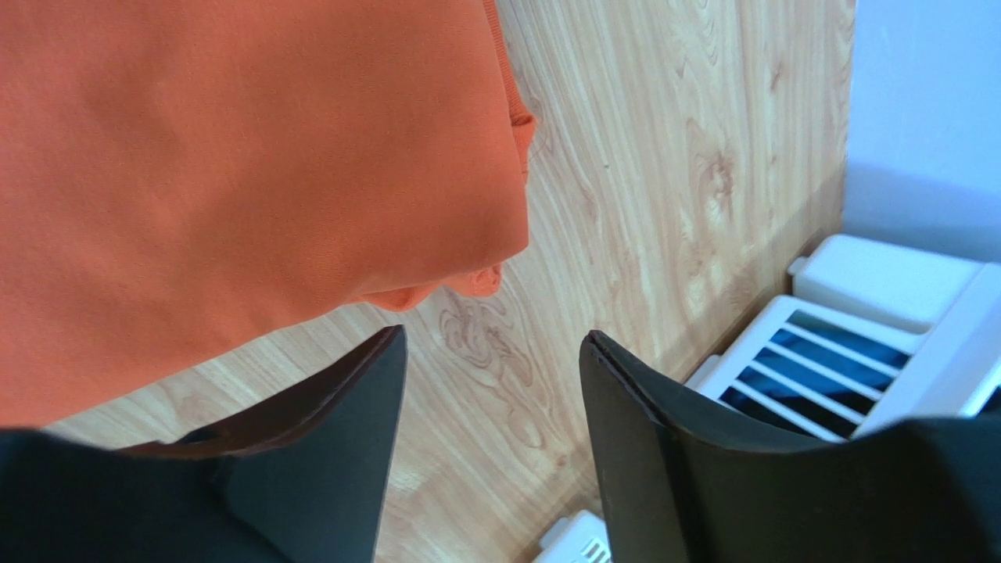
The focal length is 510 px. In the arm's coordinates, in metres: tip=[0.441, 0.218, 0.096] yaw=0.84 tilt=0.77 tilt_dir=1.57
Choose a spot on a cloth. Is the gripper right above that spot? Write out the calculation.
Cloth: at (266, 147)
Where the gripper would land: (385, 263)
Gap right in the picture ≈ -0.044 m
Gap up in the picture ≈ 0.055 m
Picture right, in the arm's axes = (cos(yaw), sin(yaw)) = (cos(0.84), sin(0.84)) = (0.667, 0.745)
Picture up, in the arm's axes = (-sin(yaw), cos(yaw)) = (-0.745, 0.667)
Move = gap right × picture right + gap up × picture up = -0.044 × (0.667, 0.745) + 0.055 × (-0.745, 0.667) = (-0.070, 0.004) m
New position = tip + move = (0.441, 0.218) + (-0.070, 0.004) = (0.371, 0.222) m
Length of the move = √((-0.070)² + 0.004²) = 0.070 m
Lined up (within 0.02 m)? 0.070 ≥ 0.02, so no
